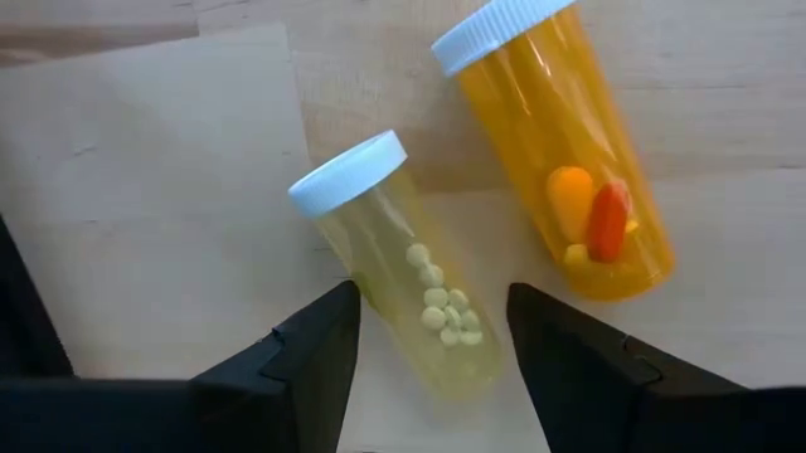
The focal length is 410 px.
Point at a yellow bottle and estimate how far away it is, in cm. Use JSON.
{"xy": [516, 52], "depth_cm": 7.7}
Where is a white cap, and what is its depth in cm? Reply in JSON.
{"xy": [494, 20], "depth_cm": 7.8}
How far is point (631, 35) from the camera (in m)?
0.09
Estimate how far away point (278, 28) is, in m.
0.10
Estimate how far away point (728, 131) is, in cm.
9.3
